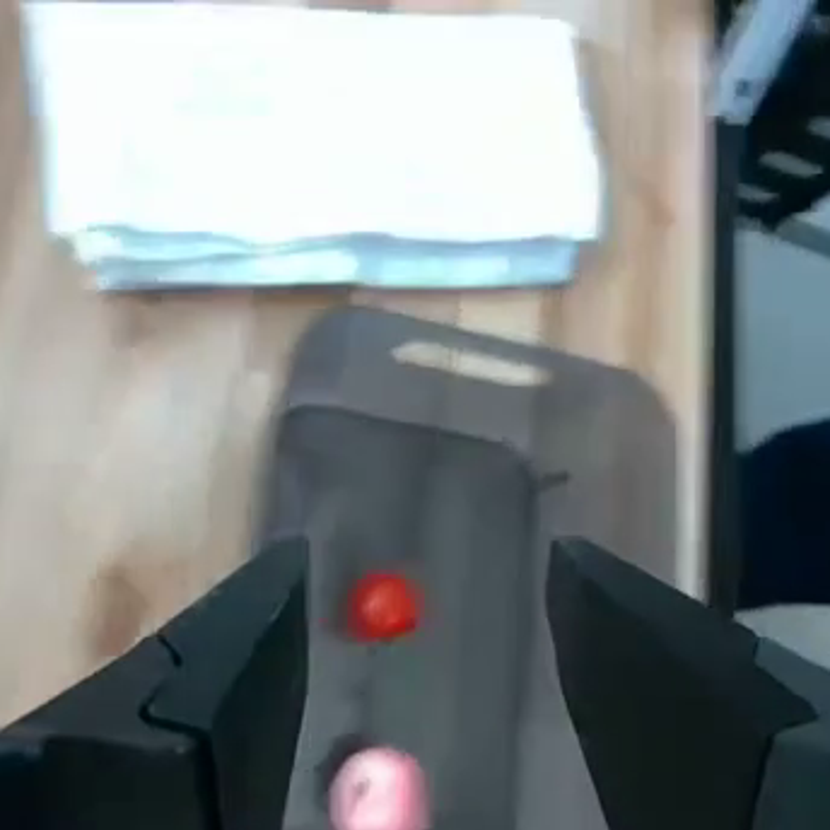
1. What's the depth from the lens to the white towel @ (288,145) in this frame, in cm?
32.9 centimeters
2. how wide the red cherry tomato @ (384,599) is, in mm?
25 millimeters
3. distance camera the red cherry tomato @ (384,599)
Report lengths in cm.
28.6 centimeters
